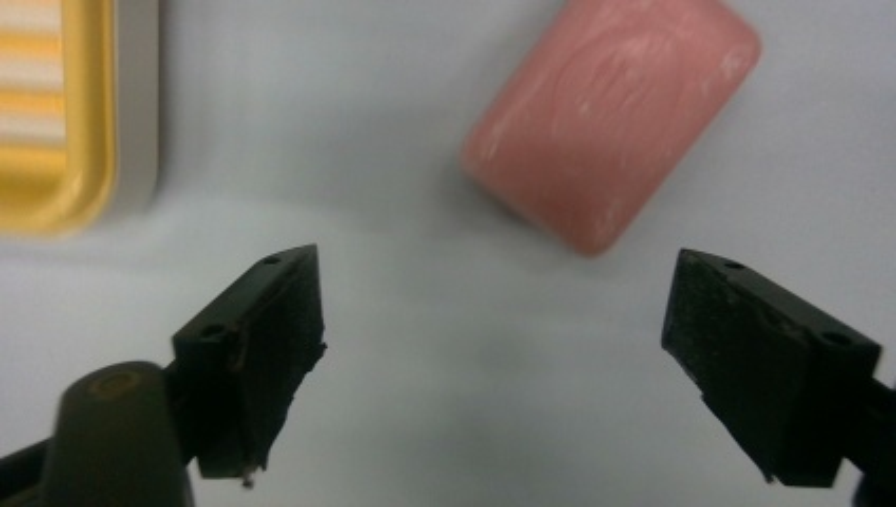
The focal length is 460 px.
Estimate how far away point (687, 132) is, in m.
0.124
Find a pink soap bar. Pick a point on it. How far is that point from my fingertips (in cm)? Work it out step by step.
Where the fingertips would meet: pixel (483, 279), depth ~ 11.2 cm
Pink soap bar: pixel (637, 68), depth ~ 12.2 cm
Forward = object depth - fingertip depth = 12.2 - 11.2 = 1.0 cm
Right of the fingertips ~ 4.2 cm
Down from the fingertips ~ -5.6 cm
Distance = sqrt(forward**2 + right**2 + down**2) = sqrt(1.0**2 + 4.2**2 + (-5.6)**2) = 7.1 cm
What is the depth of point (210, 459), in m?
0.069
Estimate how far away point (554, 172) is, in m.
0.127
